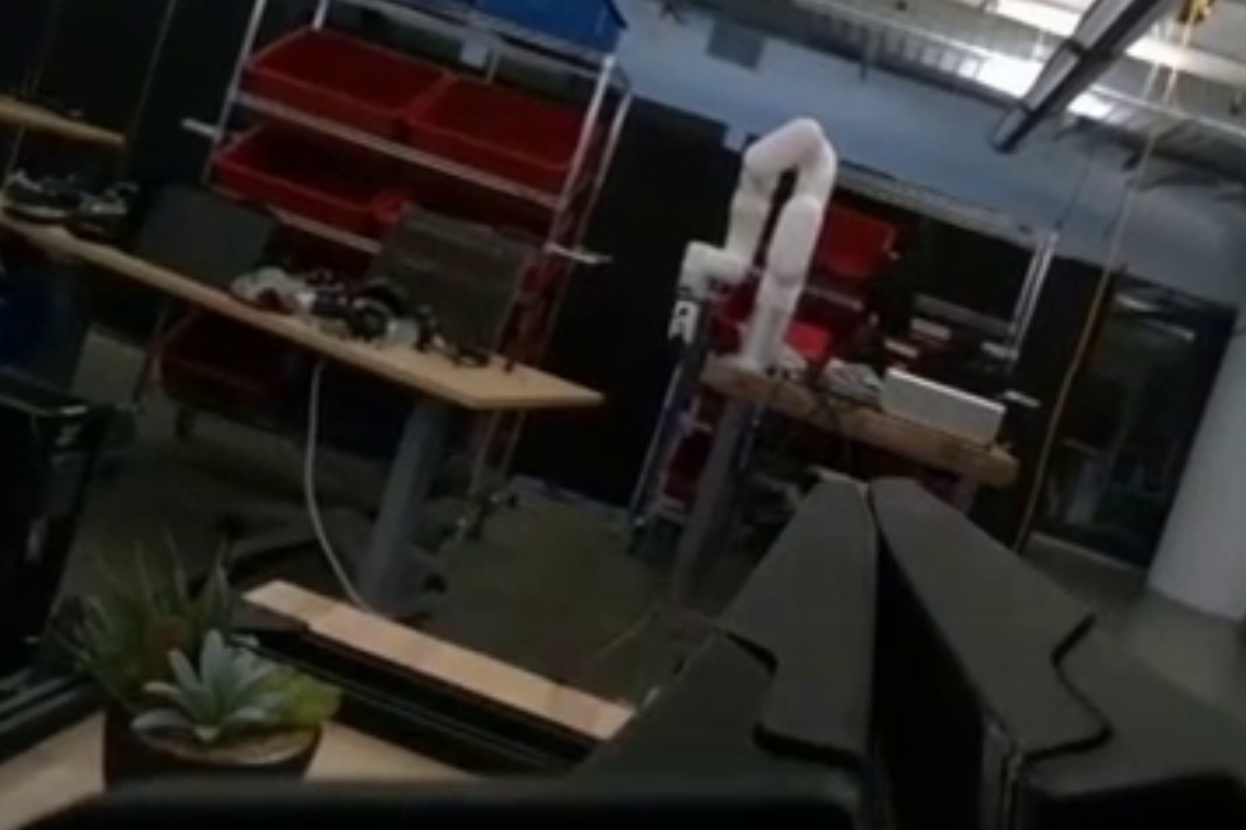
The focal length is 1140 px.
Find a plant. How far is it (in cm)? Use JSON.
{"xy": [229, 695], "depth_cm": 52.6}
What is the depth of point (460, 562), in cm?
343.3
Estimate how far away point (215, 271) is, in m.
2.66
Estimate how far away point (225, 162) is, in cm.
347.3
